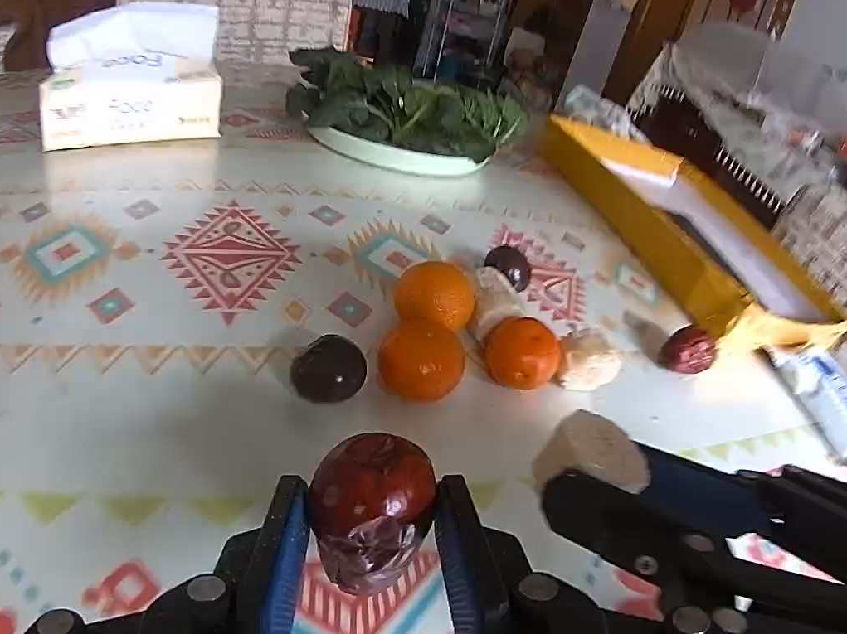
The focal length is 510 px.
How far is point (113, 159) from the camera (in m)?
0.311
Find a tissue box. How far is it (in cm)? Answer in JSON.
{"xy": [136, 95], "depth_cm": 30.2}
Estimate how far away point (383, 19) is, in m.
2.890
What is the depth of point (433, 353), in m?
0.195
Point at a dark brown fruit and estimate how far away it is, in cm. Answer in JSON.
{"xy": [325, 372], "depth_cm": 18.3}
